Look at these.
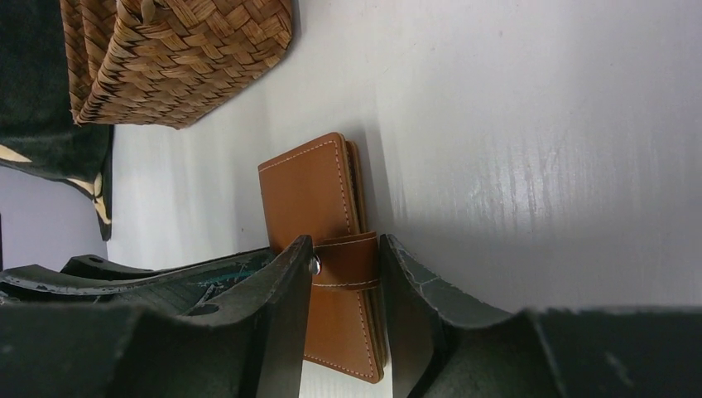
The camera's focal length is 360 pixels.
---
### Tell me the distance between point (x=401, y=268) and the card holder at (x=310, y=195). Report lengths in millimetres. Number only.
77

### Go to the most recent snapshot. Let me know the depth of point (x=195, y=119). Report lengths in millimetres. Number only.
284

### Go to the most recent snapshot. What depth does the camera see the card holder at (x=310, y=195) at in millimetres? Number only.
169

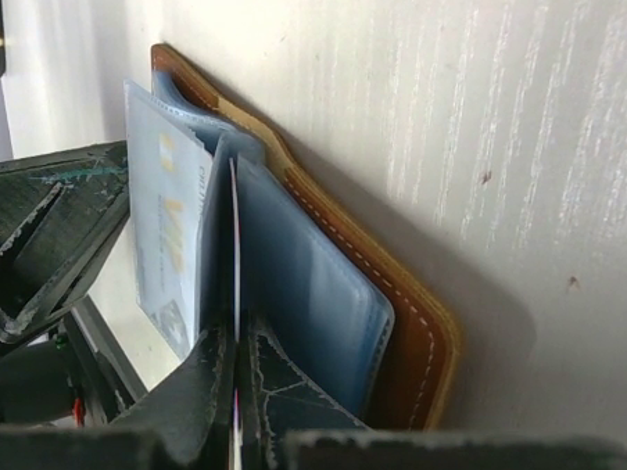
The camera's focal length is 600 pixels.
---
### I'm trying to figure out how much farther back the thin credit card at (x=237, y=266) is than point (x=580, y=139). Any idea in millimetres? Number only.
69

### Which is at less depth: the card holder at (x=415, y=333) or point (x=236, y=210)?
card holder at (x=415, y=333)

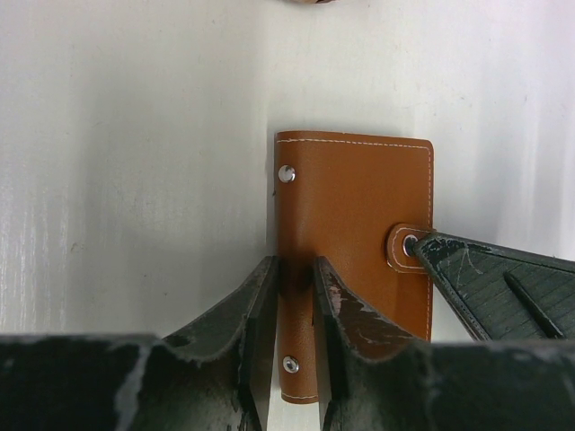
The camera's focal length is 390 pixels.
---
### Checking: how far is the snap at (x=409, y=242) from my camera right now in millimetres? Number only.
162

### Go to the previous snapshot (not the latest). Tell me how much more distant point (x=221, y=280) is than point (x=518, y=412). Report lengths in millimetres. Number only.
59

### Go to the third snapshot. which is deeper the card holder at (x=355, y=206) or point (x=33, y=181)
card holder at (x=355, y=206)

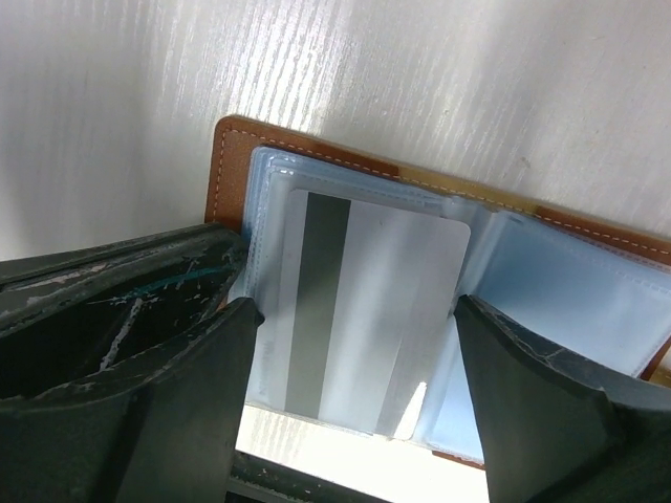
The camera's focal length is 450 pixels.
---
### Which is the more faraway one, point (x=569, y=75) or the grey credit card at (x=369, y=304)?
grey credit card at (x=369, y=304)

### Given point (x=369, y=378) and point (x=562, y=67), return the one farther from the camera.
point (x=369, y=378)

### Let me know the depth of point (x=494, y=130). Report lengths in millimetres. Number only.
128

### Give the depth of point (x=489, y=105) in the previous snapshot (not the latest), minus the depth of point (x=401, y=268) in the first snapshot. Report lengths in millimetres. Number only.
117

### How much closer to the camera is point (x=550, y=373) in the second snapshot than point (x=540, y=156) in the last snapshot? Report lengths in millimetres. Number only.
33

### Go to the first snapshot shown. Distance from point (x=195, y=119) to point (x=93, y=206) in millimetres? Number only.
541

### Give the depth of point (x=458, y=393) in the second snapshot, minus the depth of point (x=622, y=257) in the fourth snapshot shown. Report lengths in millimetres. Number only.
-22

